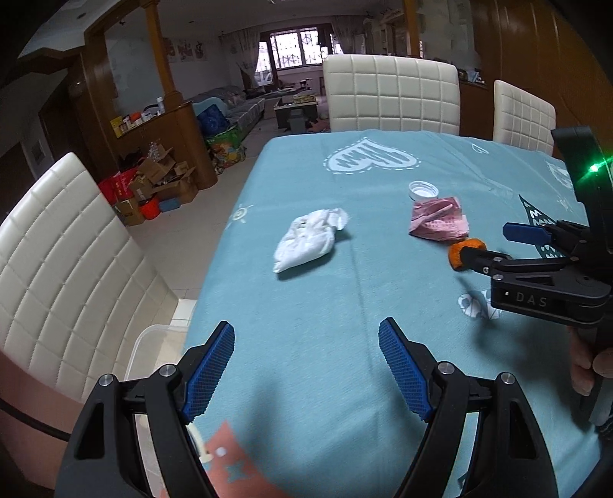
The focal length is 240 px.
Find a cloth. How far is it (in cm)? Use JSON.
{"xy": [307, 291], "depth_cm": 19.9}
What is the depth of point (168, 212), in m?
1.88
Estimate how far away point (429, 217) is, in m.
0.20
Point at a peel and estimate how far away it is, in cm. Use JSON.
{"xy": [456, 256], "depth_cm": 18.4}
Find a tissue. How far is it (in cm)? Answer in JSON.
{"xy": [310, 239], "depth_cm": 20.8}
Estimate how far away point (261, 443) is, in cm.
11.8
